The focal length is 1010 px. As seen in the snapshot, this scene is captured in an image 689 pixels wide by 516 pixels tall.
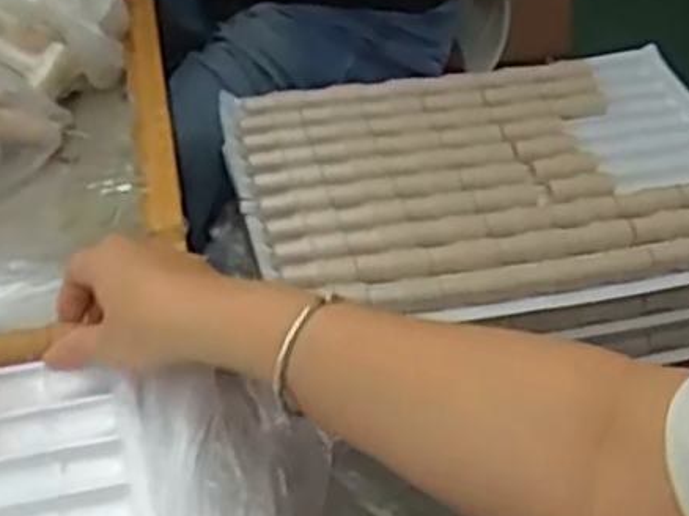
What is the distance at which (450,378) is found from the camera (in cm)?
45.1

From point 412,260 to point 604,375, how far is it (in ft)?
1.180

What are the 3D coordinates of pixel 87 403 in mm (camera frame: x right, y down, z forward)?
(-137, 78, 542)

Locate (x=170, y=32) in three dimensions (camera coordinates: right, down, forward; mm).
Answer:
(-213, -277, 1265)

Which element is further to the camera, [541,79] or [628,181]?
[541,79]

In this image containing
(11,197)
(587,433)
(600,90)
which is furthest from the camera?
(600,90)

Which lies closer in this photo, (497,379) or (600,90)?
(497,379)

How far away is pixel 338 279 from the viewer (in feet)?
2.505

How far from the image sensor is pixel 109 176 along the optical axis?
2.472ft

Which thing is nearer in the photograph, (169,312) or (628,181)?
(169,312)

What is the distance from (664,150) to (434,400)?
0.560m

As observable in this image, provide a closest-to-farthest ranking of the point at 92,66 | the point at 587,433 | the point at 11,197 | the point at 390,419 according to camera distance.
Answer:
the point at 587,433 → the point at 390,419 → the point at 11,197 → the point at 92,66

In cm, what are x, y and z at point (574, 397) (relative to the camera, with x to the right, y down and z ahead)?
(9.8, 5.9, 42.4)

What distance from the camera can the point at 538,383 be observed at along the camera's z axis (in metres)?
0.433

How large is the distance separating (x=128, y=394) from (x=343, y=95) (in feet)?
1.637

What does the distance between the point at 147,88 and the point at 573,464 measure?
1.680ft

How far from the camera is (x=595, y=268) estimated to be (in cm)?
78.9

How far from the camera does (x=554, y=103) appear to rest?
0.952 metres

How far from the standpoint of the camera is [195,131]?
40.61 inches

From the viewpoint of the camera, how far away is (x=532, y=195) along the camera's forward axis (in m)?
0.846

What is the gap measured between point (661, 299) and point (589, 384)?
415 millimetres

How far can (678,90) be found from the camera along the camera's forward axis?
3.229 feet

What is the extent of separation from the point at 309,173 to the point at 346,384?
41.9cm
